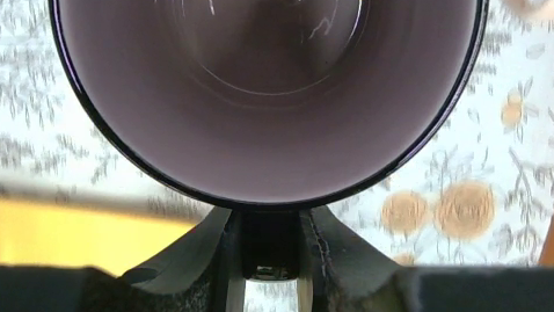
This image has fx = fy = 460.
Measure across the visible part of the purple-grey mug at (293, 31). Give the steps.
Actual size ≈ 8.6 cm
Endpoints: (55, 31), (482, 31)
Apparent size = 482 − 55 = 427 px
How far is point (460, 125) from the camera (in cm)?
27.1
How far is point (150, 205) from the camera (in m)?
0.263
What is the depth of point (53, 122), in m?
0.246
